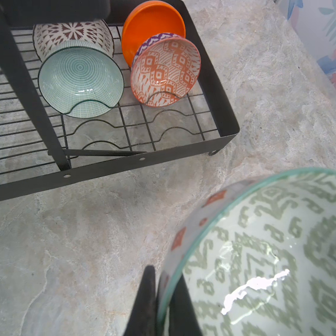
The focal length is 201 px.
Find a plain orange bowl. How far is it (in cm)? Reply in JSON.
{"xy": [151, 21], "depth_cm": 32.9}
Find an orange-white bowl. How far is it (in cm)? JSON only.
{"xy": [164, 70], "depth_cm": 36.2}
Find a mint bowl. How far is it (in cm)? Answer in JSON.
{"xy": [81, 77], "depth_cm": 30.7}
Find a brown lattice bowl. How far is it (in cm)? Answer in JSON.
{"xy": [72, 34], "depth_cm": 27.3}
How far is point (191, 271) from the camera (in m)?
0.12
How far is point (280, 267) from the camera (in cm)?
12.6
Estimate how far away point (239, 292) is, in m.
0.12
